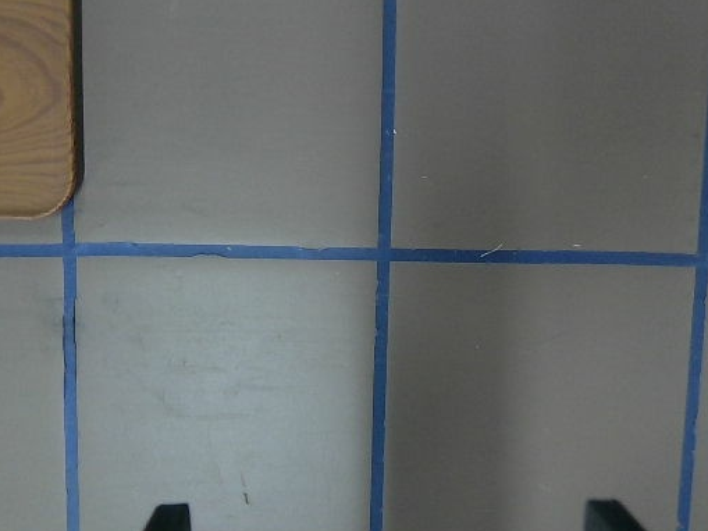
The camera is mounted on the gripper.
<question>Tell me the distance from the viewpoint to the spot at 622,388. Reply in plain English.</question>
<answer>The camera is 49.9 centimetres from the spot at 622,388.</answer>
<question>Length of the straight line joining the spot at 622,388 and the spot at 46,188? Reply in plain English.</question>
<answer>46.5 centimetres or so.</answer>
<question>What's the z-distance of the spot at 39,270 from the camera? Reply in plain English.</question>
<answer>Looks like 48.9 centimetres.</answer>
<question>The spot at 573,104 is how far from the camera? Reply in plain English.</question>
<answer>The spot at 573,104 sits about 48.6 centimetres away.</answer>
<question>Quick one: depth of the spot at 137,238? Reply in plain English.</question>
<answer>The spot at 137,238 sits about 48.9 centimetres away.</answer>
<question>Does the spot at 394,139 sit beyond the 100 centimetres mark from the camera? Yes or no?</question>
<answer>No</answer>
